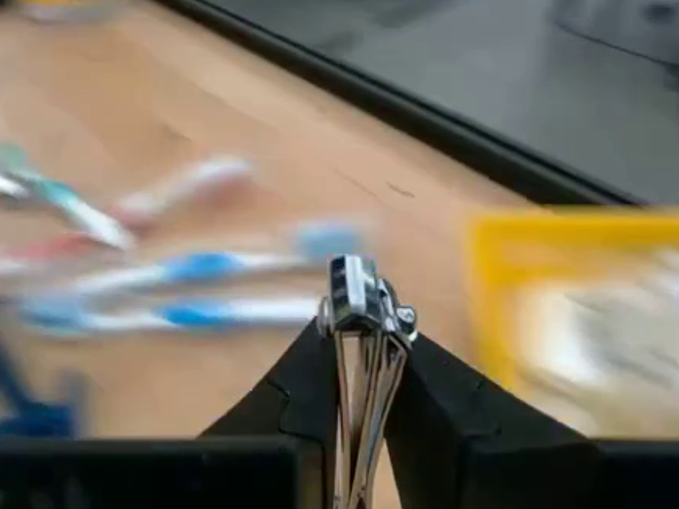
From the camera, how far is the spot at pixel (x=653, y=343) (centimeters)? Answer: 17.3 centimeters.
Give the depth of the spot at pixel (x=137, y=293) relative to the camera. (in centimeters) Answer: 25.2 centimeters.
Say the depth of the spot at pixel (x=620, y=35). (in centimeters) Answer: 233.5 centimeters.
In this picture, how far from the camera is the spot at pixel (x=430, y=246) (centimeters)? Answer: 27.7 centimeters.
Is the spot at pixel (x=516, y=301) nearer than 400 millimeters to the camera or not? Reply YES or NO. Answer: YES.
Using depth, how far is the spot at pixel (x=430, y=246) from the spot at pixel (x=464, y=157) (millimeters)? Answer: 81 millimeters.
